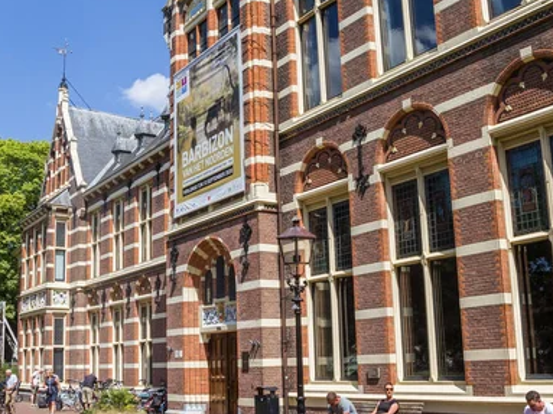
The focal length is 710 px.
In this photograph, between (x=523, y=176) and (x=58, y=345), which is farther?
(x=58, y=345)

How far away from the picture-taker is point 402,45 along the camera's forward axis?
45.7ft

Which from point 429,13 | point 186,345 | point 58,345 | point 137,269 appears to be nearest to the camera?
point 429,13

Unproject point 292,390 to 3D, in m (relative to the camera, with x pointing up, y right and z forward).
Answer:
(-4.00, 0.34, 15.34)

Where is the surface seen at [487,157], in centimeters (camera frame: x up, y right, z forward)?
(80, 345, 1167)

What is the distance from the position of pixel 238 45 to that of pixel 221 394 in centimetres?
883

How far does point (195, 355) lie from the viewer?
18.5 meters

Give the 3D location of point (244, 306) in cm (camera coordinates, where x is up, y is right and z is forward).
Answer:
(-231, -74, 1635)

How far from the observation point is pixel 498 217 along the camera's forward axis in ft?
37.5

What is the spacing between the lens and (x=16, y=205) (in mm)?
39667

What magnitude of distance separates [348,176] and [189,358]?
714 centimetres

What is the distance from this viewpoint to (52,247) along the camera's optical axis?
30863 mm

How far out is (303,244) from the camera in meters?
10.9

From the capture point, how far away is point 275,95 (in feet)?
55.7

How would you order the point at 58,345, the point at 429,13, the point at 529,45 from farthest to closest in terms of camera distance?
the point at 58,345, the point at 429,13, the point at 529,45

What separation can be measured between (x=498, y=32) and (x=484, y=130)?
1613 mm

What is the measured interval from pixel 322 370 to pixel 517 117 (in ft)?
22.2

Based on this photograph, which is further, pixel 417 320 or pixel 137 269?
pixel 137 269

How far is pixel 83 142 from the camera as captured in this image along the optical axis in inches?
1315

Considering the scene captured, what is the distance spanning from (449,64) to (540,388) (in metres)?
5.65

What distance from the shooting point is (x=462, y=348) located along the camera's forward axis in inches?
471

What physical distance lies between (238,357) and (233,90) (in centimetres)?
650

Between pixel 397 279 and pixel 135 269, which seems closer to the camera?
pixel 397 279
